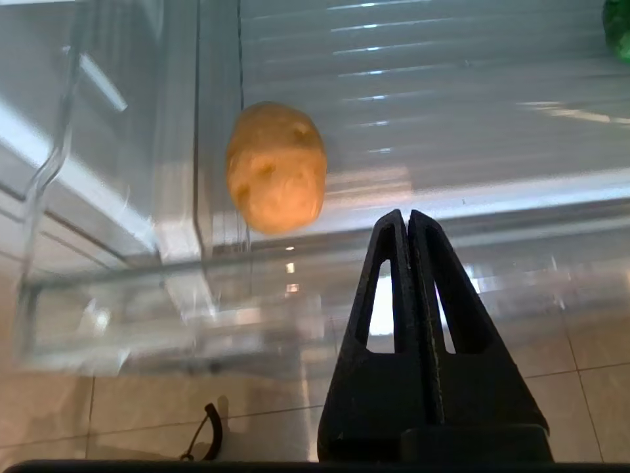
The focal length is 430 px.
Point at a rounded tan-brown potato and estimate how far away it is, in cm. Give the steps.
Pixel: (276, 167)
Edge pixels: (276, 102), (276, 234)
Apparent size = 234 - 102 = 132 px
True size ≈ 8.5 cm
Depth = focal length × true size / apparent size = 430 × 8.5 / 132 = 27.7 cm
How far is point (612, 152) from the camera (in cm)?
32.4
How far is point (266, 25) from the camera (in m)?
0.36
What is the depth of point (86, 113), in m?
0.22
